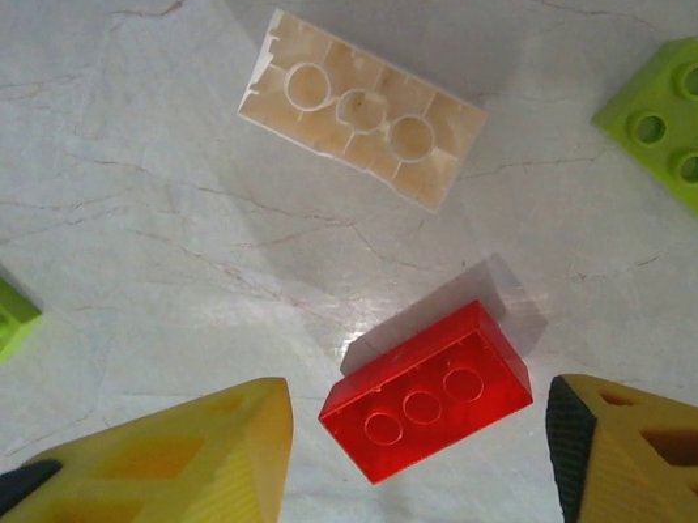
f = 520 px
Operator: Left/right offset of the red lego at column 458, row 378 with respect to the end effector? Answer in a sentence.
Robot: To be in line with the red lego at column 458, row 378, the fingertips should slide 1.3 centimetres right.
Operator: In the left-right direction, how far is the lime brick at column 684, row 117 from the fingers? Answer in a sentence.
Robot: Centering the tool tip on the lime brick at column 684, row 117 calls for a sideways translation of 7.0 centimetres right.
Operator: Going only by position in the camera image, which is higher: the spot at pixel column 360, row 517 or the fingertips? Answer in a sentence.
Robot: The fingertips are higher in the camera image.
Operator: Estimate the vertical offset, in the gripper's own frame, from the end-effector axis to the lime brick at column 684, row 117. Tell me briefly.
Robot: Go 3.5 centimetres up.
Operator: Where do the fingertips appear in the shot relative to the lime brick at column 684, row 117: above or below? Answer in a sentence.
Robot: The fingertips appear below the lime brick at column 684, row 117 in the shot.
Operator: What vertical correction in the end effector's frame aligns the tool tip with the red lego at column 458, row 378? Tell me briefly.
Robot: Go 4.6 centimetres down.
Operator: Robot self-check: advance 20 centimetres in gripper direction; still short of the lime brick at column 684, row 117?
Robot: Nope
